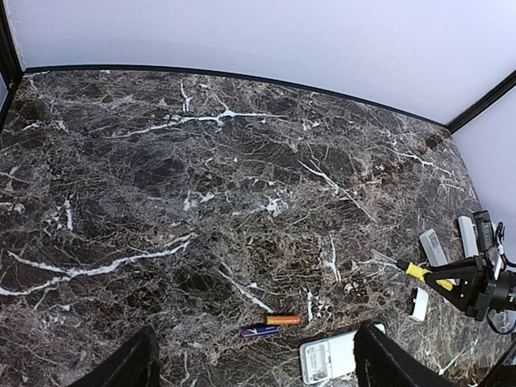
If the camera were centred on the orange battery located at x=272, y=320 and should pan to centre the yellow-handled screwdriver located at x=422, y=272, which pan direction would be an error, left or right?

left

Would shifting the yellow-handled screwdriver located at x=422, y=272 to the left, in the camera's view, reduce its clearance from the orange battery located at x=272, y=320?

yes

